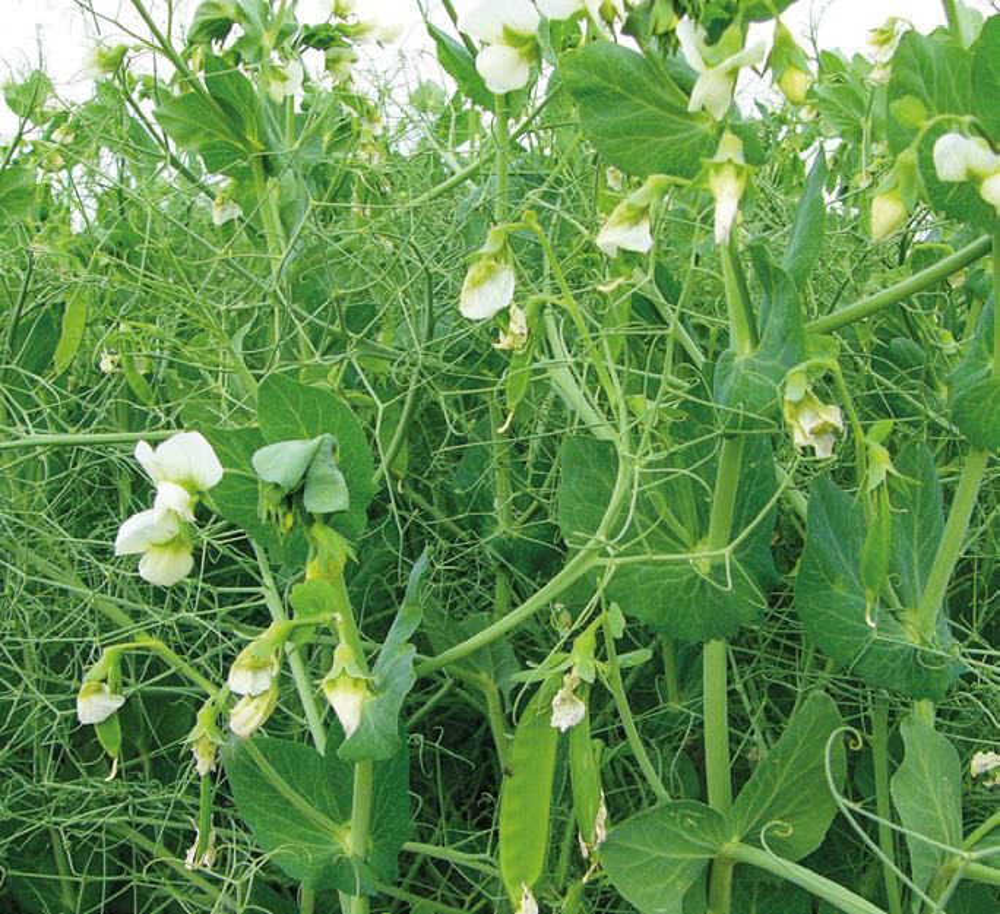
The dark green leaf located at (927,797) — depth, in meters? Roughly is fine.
Approximately 0.51 m
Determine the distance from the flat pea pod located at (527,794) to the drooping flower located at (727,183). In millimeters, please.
Approximately 170 mm
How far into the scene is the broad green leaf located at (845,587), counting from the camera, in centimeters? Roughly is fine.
Approximately 51 cm
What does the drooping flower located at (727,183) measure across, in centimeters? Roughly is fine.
Approximately 1 cm
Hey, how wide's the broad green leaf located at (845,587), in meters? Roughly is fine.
Approximately 0.03 m
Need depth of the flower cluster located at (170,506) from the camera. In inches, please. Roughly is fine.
Approximately 18 in
